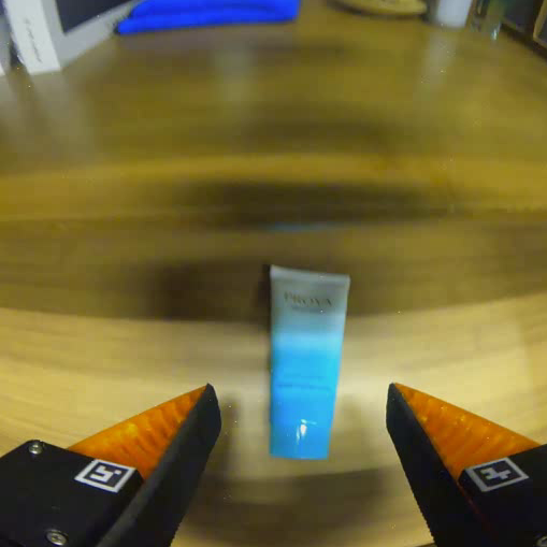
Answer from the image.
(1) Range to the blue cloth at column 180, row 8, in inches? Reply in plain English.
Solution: The distance from the camera to the blue cloth at column 180, row 8 is 7.6 inches.
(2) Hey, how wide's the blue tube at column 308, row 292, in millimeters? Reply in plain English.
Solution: The width of the blue tube at column 308, row 292 is 36 millimeters.
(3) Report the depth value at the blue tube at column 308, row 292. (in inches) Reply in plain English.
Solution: The z-distance from the camera to the blue tube at column 308, row 292 is 8.2 inches.
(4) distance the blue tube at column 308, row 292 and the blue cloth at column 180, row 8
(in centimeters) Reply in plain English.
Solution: The Euclidean distance from the blue tube at column 308, row 292 to the blue cloth at column 180, row 8 measures 25.6 centimeters.
